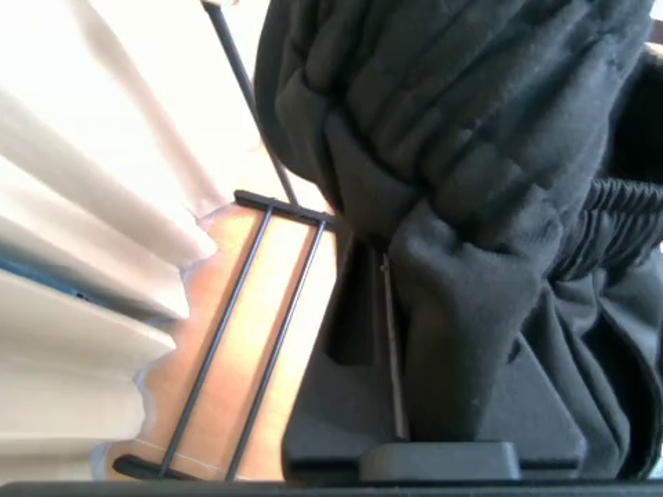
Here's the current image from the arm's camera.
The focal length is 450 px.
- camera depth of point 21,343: 807 mm.
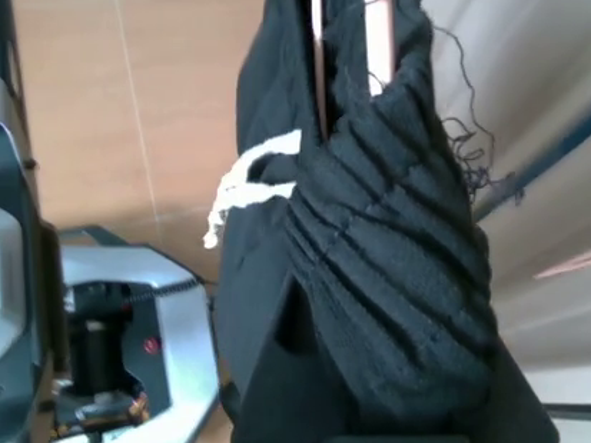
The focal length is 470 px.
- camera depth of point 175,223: 1318 mm.
